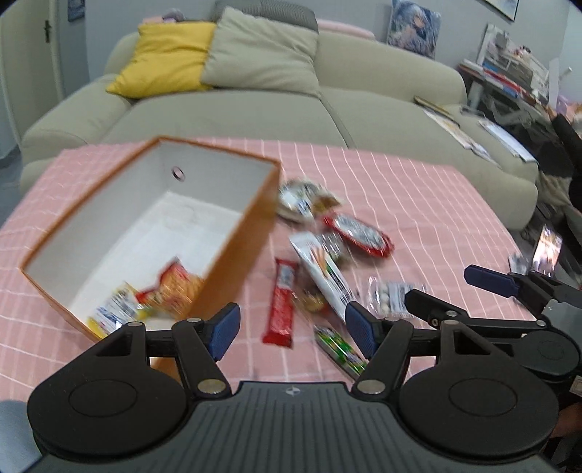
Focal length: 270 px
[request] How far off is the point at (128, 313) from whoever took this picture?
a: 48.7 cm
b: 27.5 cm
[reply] b
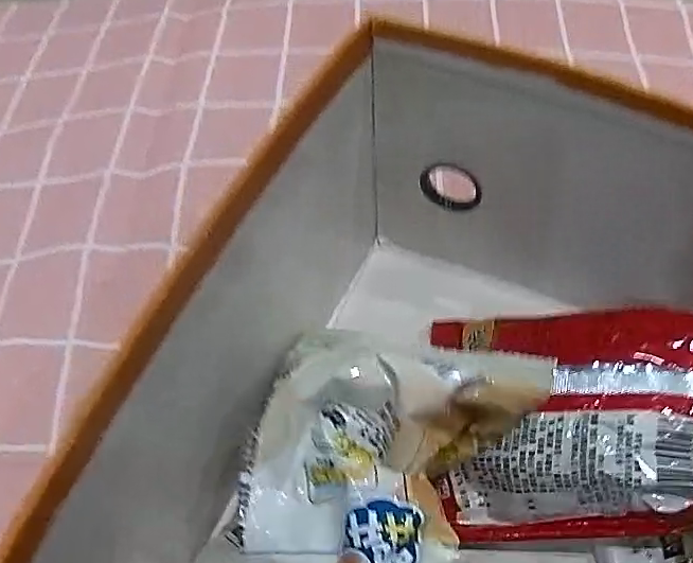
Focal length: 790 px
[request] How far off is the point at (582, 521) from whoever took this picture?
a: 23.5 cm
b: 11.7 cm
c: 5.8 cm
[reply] a
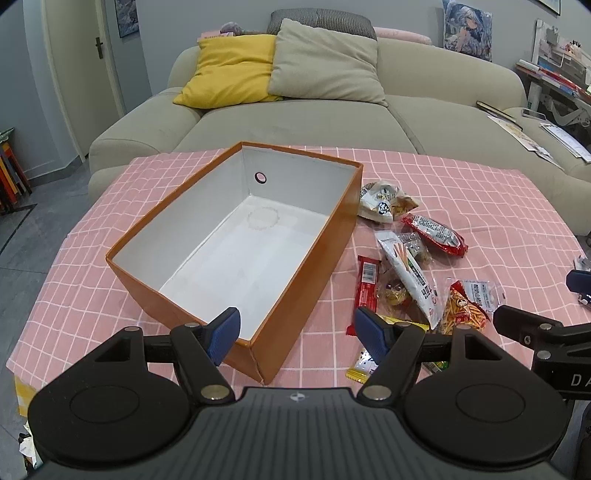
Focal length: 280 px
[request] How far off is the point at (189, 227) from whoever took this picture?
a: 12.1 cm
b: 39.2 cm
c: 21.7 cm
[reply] b
